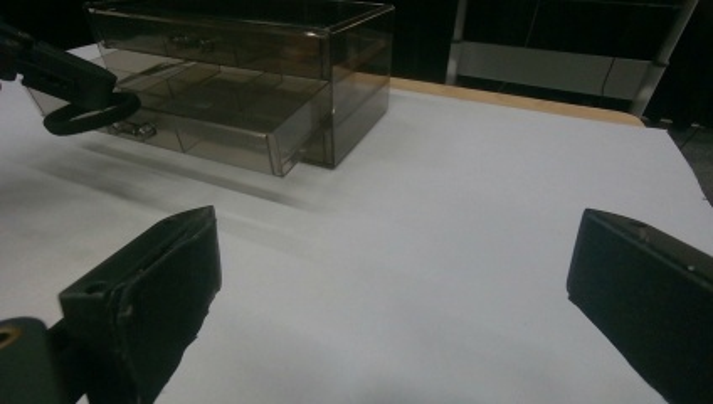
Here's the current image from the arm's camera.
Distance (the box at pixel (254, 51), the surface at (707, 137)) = 212.6 centimeters
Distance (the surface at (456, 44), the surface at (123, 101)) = 163.0 centimeters
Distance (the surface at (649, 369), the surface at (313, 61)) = 23.5 centimeters
